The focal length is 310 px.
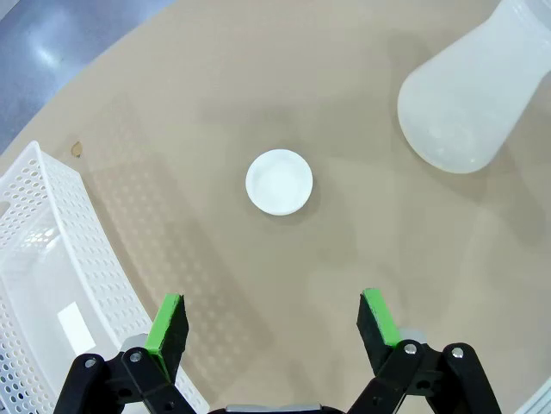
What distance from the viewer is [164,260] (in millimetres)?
258

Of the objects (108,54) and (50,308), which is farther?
(108,54)

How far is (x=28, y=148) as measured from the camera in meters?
0.205

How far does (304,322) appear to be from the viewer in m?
0.240

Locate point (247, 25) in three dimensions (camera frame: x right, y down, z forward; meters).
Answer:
(-0.028, -0.193, 0.281)

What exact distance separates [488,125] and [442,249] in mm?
110

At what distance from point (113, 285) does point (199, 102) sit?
0.180m

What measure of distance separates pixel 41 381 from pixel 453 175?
489 millimetres

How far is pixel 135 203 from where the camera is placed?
0.268m

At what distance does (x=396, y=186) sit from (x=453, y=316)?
12.4 cm

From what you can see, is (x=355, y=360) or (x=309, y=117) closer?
(x=355, y=360)

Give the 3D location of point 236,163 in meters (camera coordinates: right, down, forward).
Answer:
(-0.033, -0.042, 0.262)

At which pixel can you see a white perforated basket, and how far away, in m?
(52,259), 0.271 m

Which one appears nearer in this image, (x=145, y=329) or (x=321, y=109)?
(x=145, y=329)

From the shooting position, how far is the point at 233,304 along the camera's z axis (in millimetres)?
248

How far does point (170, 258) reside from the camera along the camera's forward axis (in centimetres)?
25.8

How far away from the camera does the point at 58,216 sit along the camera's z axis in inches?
7.72

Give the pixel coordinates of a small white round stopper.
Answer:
[279,182]

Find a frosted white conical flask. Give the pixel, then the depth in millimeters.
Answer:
[468,104], 170 millimeters

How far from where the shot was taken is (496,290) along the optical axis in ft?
0.738
